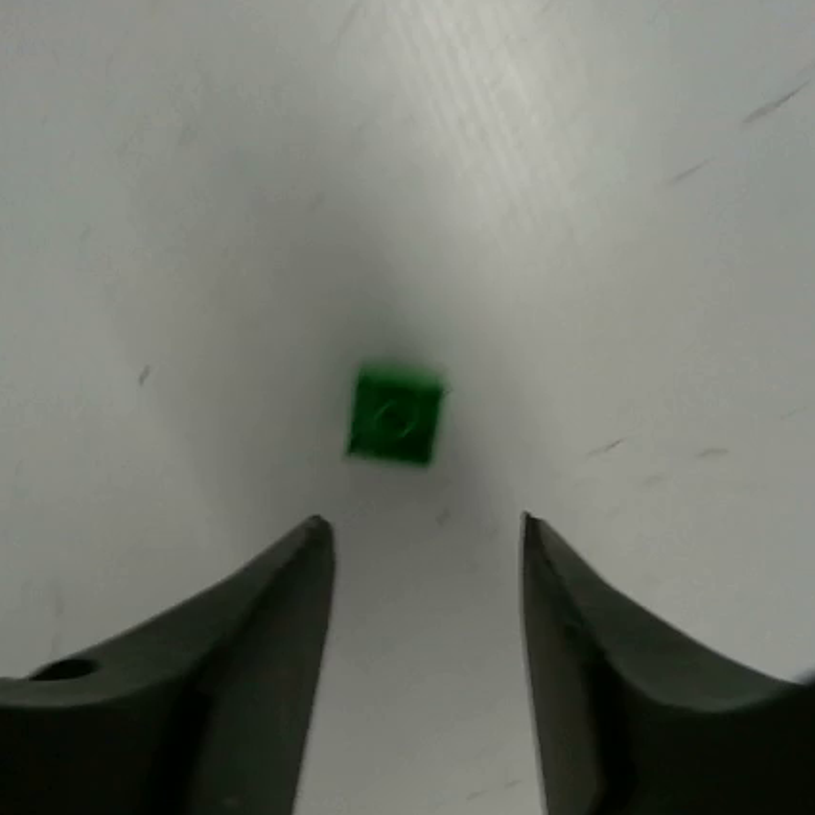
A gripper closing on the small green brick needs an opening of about 3.1 centimeters.
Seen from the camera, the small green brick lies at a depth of 26.8 centimeters.
